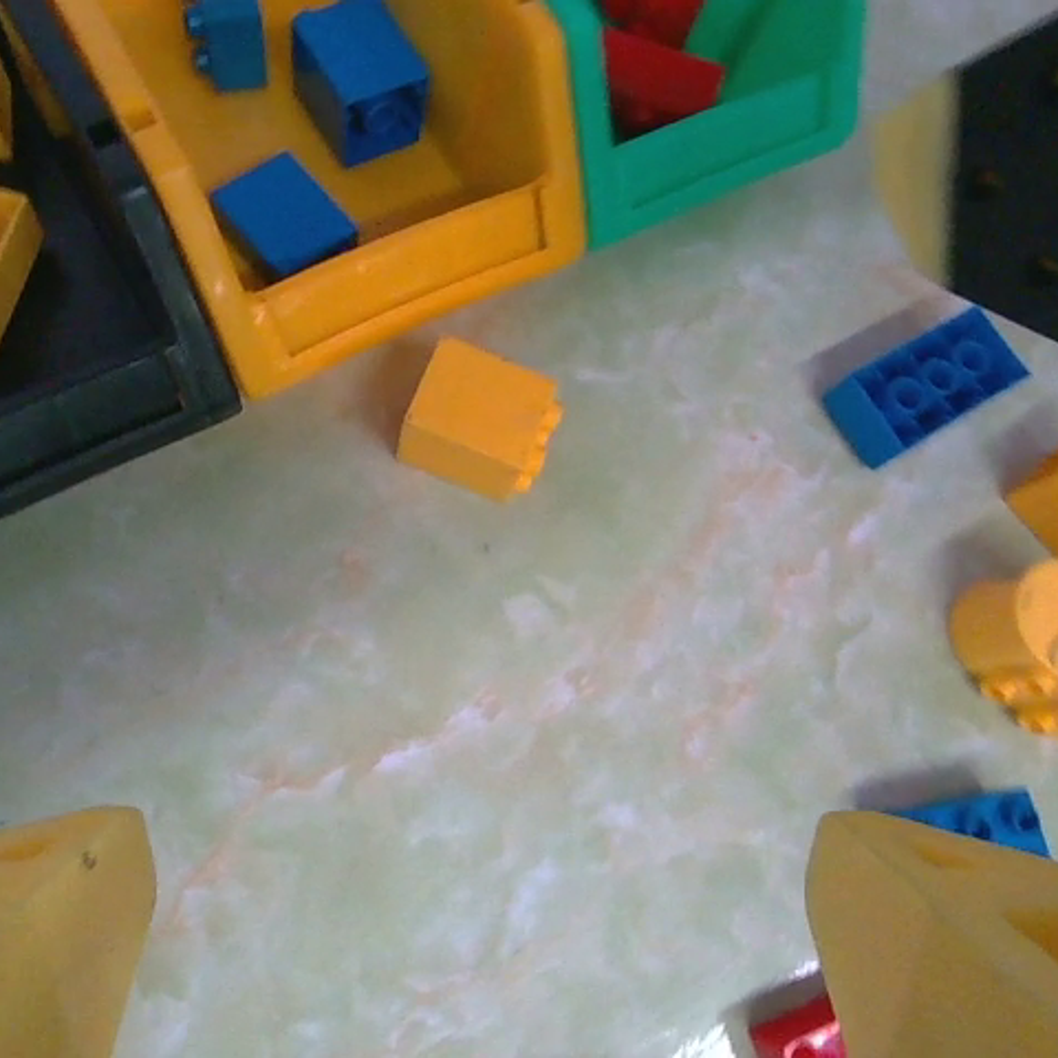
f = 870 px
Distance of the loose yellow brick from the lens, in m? 0.26
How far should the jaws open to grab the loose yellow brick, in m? 0.04
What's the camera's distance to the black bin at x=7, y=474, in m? 0.23
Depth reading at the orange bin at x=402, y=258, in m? 0.25
